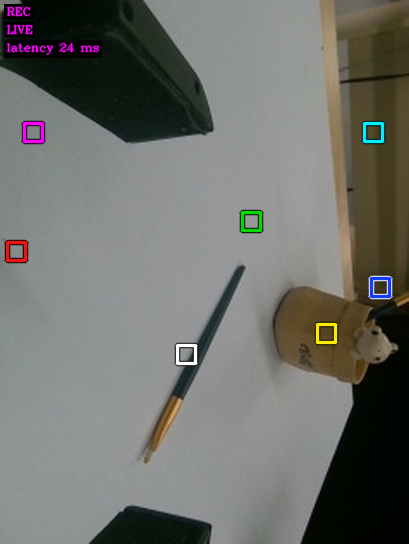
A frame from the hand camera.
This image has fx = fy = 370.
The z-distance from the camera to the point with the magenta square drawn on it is 6 inches.
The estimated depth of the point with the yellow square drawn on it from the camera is 13 inches.
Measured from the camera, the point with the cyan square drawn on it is 59 inches away.
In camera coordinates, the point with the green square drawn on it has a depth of 12 inches.
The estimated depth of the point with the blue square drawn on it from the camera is 75 inches.
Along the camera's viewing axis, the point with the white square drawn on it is 10 inches out.
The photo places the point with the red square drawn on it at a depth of 6 inches.
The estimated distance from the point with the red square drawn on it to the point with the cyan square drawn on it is 64 inches.
